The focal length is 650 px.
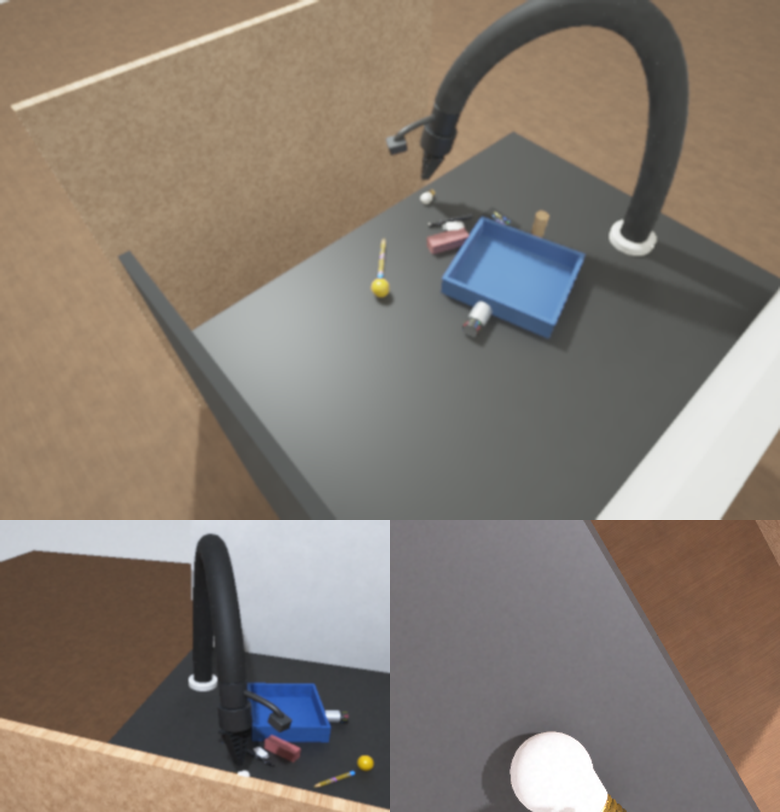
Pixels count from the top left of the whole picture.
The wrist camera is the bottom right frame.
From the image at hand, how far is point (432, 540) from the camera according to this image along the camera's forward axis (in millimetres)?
170

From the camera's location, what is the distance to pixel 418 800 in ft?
0.611

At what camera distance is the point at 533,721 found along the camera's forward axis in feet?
0.612

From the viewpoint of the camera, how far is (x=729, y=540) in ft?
3.339

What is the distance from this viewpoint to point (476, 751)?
186 mm

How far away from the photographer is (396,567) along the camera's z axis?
0.558 feet

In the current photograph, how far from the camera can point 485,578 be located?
17.5 centimetres

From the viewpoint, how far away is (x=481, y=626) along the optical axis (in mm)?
178
